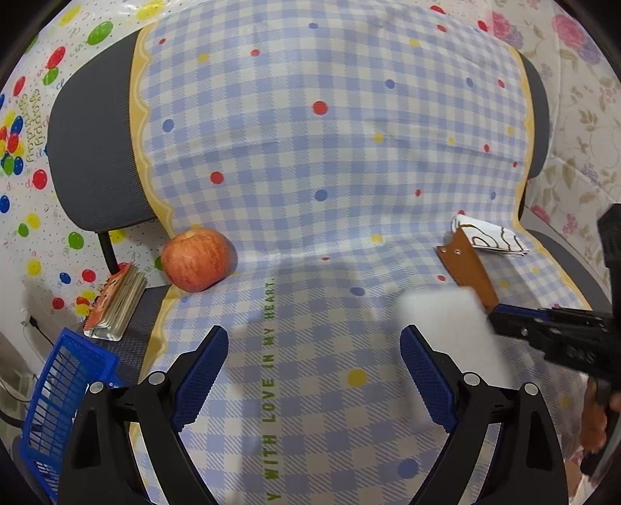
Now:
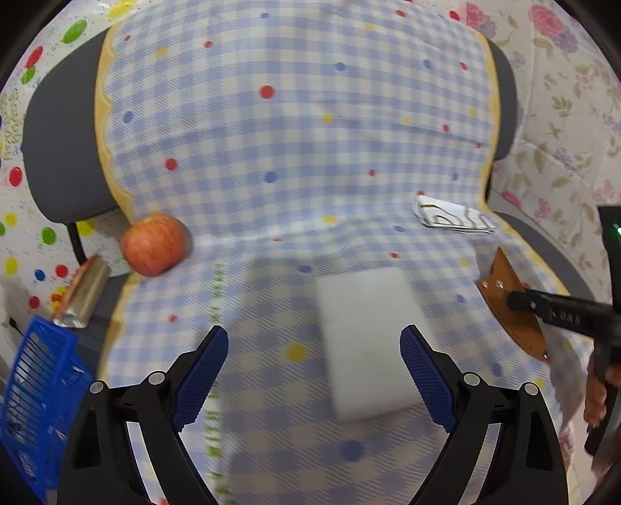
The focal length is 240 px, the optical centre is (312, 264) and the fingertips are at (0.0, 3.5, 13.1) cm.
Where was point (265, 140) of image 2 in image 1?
[317, 158]
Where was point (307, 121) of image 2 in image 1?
[359, 139]
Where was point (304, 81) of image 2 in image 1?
[356, 98]
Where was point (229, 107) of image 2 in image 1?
[281, 121]
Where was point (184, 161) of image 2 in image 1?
[231, 175]
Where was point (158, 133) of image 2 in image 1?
[203, 144]
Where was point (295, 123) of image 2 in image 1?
[347, 141]
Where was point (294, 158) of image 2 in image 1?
[345, 177]
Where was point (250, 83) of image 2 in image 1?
[303, 98]
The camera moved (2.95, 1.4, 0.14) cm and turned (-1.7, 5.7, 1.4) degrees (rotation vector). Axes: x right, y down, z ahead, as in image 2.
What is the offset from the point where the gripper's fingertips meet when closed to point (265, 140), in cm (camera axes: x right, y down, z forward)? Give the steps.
Match in image 1: (317, 158)
Lens distortion: too large to triangulate
Depth by eye ≈ 22.7 cm
Right of the camera ≈ -5.0 cm
Down from the camera ≈ -13.1 cm
Offset = (right, down, depth) − fingertips = (-5.0, -13.1, 22.7) − (0.0, 3.5, 13.1) = (-5.0, -16.6, 9.6) cm
Between the fingers? no
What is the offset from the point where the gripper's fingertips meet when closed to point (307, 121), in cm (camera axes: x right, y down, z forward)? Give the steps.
Match in image 1: (359, 139)
Lens distortion: too large to triangulate
Depth by eye ≈ 22.6 cm
Right of the camera ≈ -0.6 cm
Down from the camera ≈ -15.4 cm
Offset = (right, down, depth) − fingertips = (-0.6, -15.4, 22.6) − (0.0, 3.5, 13.1) = (-0.6, -18.9, 9.5) cm
Between the fingers? no
